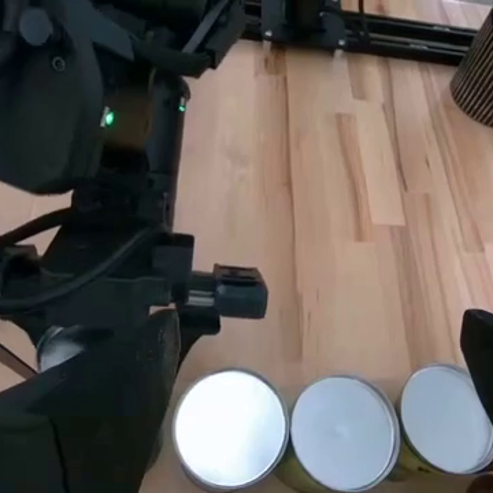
[request] Would shoving the silver lid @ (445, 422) leftward bring it closer to the middle of the picture?
[reply] yes
[request] In a horizontally flipped, selfie-style version of this photo, is the silver lid on the left or right?
[reply] left
